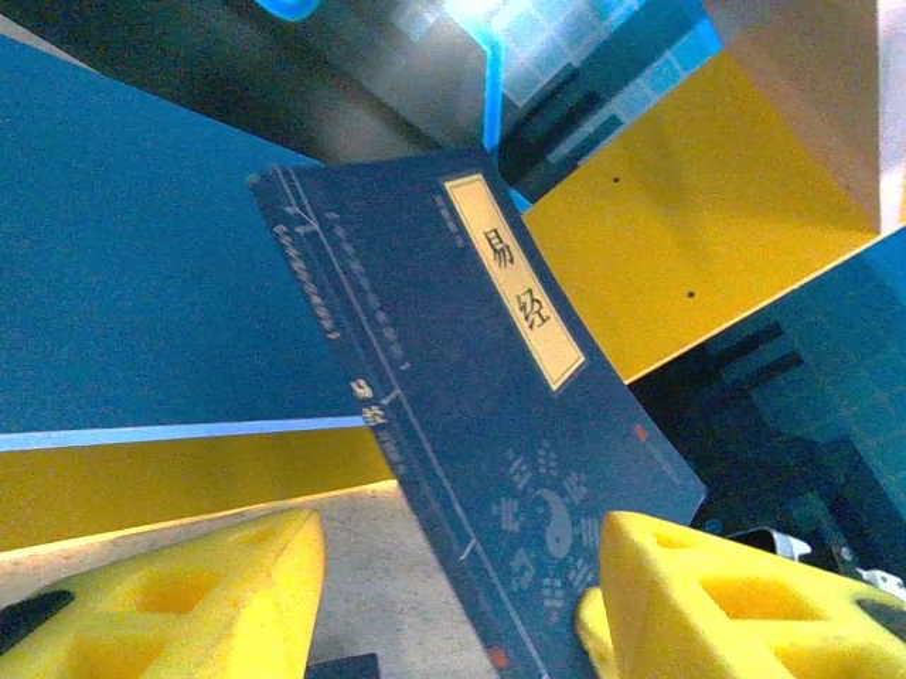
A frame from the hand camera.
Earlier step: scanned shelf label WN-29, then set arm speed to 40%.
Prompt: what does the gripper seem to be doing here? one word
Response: Grasping

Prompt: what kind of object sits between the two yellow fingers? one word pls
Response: Book

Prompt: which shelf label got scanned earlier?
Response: Shelf label WN-29

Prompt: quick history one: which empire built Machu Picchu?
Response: The Inca Empire built Machu Picchu.

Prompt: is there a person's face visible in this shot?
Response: No, there's no face in view.

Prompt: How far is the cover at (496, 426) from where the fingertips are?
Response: approx 9 cm

